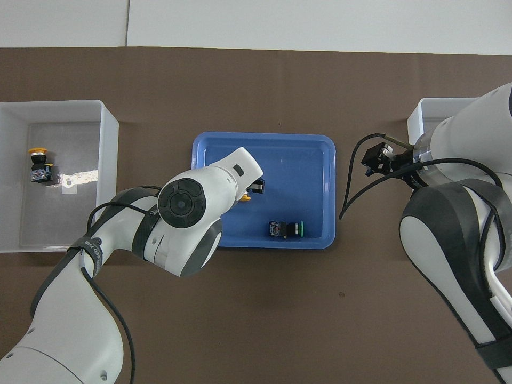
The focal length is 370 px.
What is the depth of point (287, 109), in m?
0.909
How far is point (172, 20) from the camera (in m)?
0.935
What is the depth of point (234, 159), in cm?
65.0
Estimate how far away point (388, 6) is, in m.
0.962
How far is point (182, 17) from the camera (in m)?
0.940
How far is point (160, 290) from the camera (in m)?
0.848
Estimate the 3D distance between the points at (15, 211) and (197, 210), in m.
0.596
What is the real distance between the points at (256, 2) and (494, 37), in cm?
62.3
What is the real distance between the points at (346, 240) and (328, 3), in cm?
61.9
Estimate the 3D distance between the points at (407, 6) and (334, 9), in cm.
19.4
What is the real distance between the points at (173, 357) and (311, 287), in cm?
34.9
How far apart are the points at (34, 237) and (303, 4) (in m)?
0.878
